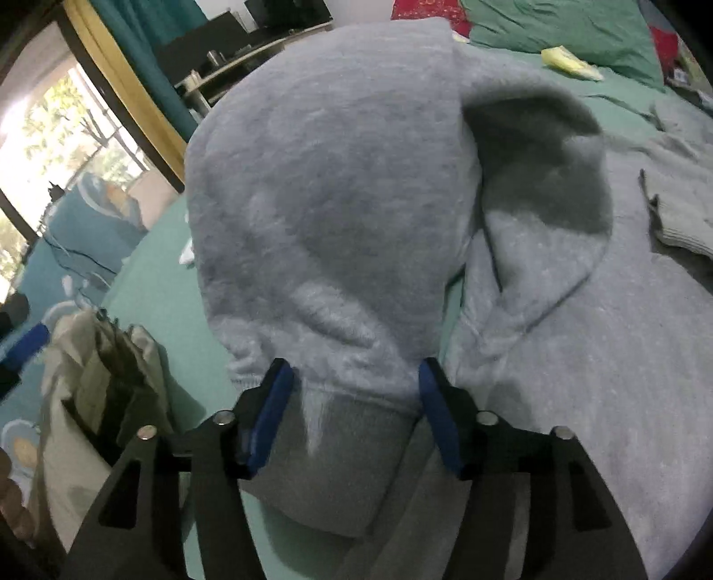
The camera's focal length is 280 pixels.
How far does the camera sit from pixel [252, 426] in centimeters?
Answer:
Somewhere near 7.1 centimetres.
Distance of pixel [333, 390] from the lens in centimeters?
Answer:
Approximately 11.2 centimetres.
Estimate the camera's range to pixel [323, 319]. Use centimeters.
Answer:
Somewhere near 12.2 centimetres.
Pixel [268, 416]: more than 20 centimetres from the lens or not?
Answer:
no
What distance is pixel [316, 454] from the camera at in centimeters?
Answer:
Depth: 10.2 centimetres.
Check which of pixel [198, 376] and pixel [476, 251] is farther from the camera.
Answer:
Pixel [198, 376] is farther.
